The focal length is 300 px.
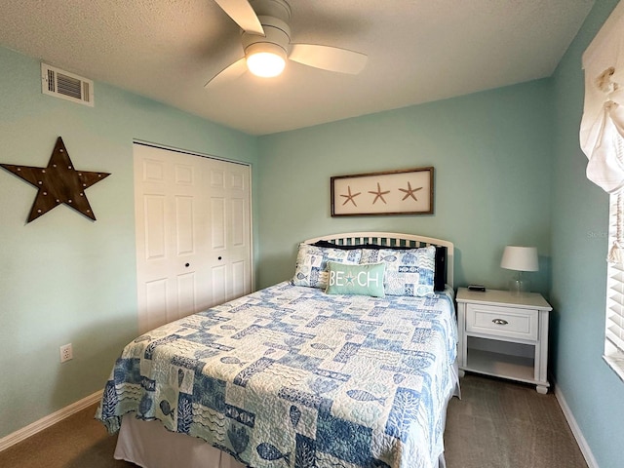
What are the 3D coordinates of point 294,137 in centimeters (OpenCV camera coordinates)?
(-20, -115, 353)

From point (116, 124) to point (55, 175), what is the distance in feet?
2.02

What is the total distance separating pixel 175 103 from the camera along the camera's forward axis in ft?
8.84

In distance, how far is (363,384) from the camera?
1.13m

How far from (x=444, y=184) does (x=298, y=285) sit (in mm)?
1655

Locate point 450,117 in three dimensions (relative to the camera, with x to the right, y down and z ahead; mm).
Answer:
(1276, -1070, 2719)

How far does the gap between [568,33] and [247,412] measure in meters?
2.65

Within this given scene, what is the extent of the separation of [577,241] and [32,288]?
3418mm

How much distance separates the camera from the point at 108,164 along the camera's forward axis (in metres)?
2.30

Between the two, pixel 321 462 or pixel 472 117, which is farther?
pixel 472 117

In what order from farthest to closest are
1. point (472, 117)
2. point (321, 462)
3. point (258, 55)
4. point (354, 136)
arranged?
point (354, 136)
point (472, 117)
point (258, 55)
point (321, 462)

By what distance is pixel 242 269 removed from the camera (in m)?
3.65

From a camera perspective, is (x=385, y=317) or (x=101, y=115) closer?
(x=385, y=317)

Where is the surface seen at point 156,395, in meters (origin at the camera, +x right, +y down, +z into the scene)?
(-0.74, 0.76, 1.40)

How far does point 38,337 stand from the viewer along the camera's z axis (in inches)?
76.5

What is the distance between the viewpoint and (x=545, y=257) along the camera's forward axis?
244cm

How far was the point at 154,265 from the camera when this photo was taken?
105 inches

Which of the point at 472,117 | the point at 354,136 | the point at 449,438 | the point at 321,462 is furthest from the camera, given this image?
the point at 354,136

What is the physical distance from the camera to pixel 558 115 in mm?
2182

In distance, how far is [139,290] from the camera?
2551 millimetres

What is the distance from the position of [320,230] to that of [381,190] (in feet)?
2.74

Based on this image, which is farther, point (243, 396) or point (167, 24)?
point (167, 24)

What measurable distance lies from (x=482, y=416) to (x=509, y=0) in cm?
241
